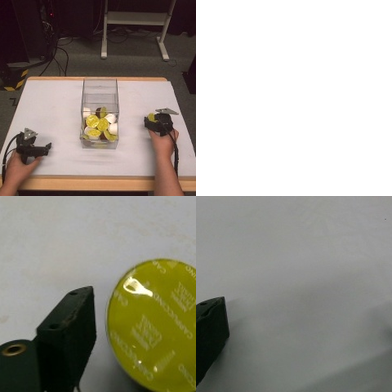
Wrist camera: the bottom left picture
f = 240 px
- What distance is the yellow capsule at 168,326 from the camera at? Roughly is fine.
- Its depth is about 9 centimetres.
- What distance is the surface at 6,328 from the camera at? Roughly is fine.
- Its depth is about 14 centimetres.
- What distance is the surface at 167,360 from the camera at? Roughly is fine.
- Its depth is about 8 centimetres.
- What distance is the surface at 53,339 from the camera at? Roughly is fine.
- Its depth is about 7 centimetres.
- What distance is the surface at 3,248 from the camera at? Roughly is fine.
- Its depth is about 18 centimetres.
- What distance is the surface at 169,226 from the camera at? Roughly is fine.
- Its depth is about 17 centimetres.
